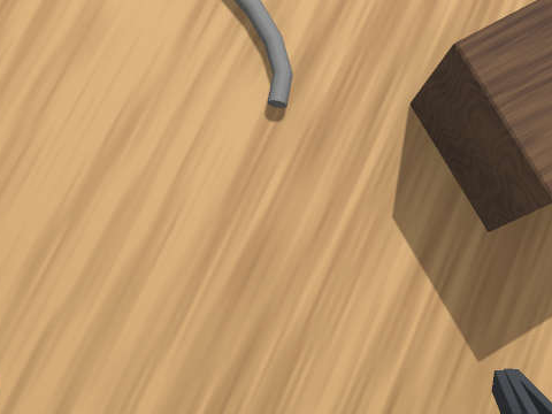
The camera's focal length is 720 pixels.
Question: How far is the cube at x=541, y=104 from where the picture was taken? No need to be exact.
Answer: 20 centimetres, roughly.

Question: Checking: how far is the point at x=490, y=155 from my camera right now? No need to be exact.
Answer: The point at x=490, y=155 sits about 21 centimetres away.

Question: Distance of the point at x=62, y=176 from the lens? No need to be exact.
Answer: 24 centimetres or so.

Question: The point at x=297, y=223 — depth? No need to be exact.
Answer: Roughly 24 centimetres.

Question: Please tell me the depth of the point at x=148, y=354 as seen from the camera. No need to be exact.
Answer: 23 centimetres from the camera.

